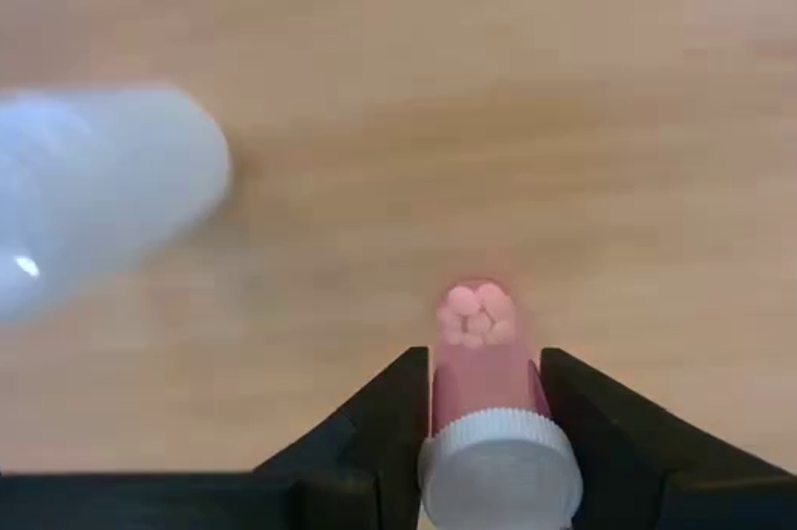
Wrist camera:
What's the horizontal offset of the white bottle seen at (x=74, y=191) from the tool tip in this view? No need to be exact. left by 0.07 metres
